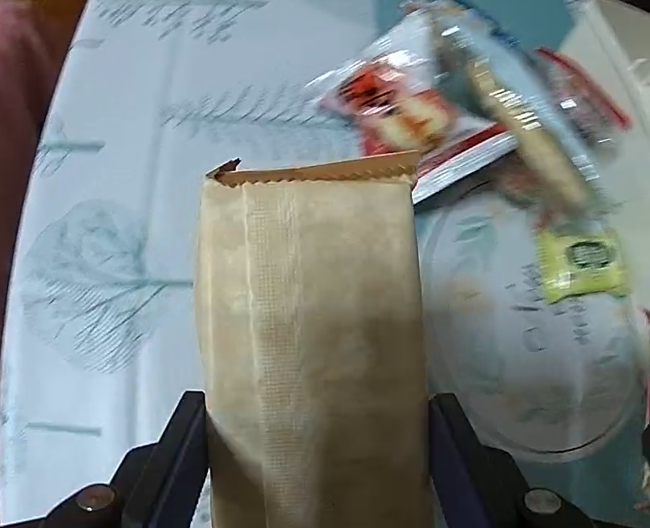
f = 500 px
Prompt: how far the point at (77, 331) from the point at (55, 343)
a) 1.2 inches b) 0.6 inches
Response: b) 0.6 inches

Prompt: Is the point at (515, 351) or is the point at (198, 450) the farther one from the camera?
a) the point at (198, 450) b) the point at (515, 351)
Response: b) the point at (515, 351)

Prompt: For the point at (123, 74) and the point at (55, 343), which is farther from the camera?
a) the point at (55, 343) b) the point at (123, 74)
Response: b) the point at (123, 74)

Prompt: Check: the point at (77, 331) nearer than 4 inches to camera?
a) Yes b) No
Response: b) No

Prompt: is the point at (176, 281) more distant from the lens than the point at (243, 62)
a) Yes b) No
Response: b) No

